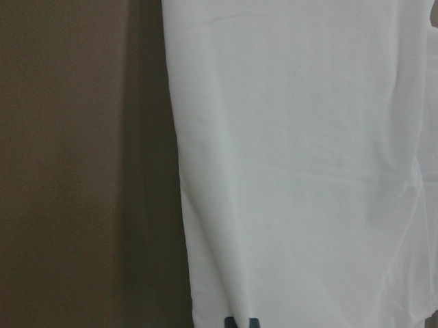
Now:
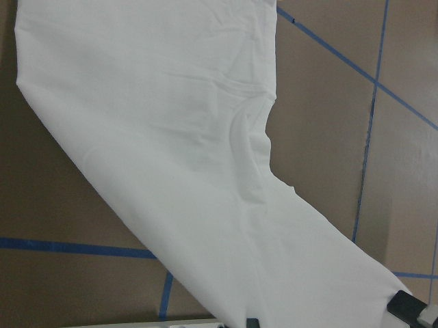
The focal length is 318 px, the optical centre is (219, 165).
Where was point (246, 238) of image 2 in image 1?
out of view
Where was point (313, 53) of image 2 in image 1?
out of view
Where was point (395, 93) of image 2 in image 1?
out of view
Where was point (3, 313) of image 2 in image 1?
out of view
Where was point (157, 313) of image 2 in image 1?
out of view
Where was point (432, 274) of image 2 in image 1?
out of view
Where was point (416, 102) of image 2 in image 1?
out of view
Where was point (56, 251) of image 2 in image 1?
out of view
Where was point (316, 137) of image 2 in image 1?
out of view
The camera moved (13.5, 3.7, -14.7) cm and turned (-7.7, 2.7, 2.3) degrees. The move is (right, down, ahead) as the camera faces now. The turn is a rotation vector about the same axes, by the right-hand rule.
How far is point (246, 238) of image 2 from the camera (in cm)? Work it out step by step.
In image 1: out of view, so can't triangulate
Depth ≈ 39.7 cm
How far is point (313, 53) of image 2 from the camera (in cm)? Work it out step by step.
In image 1: out of view, so can't triangulate
Depth ≈ 54.8 cm
